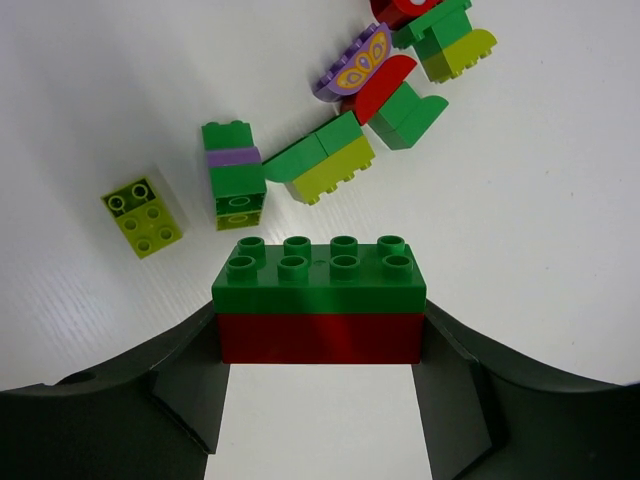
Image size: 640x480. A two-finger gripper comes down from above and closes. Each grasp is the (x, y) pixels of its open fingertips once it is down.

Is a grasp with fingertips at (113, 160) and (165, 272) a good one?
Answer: Yes

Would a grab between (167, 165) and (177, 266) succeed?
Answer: No

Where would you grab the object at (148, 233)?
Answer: [[108, 234], [181, 197]]

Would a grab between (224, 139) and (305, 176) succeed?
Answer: No

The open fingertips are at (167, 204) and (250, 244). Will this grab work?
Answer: No

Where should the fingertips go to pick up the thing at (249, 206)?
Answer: [[189, 171], [273, 163]]

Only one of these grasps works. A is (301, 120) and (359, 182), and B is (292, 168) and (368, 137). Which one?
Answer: A

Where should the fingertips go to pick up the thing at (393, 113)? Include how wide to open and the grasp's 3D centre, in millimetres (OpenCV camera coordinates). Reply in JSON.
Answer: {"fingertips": [[295, 81], [377, 167]], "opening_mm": 90, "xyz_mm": [8, -90, 300]}

